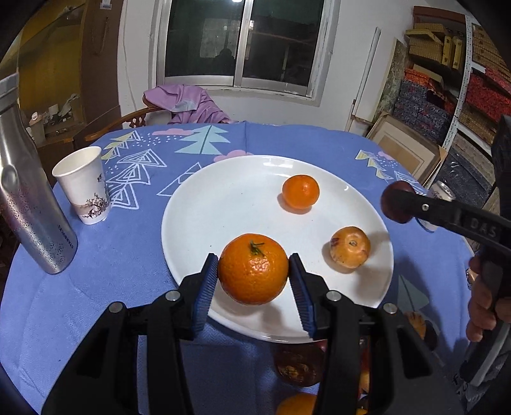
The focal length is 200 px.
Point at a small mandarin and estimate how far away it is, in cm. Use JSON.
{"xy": [300, 191], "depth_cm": 23.0}
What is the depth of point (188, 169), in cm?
30.3
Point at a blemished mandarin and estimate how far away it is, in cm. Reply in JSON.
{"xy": [350, 250], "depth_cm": 17.2}
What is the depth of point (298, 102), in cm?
120.3
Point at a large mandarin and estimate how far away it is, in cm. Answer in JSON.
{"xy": [253, 269], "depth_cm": 10.1}
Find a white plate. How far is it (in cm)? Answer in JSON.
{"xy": [204, 204], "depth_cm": 23.1}
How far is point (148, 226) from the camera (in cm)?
21.0
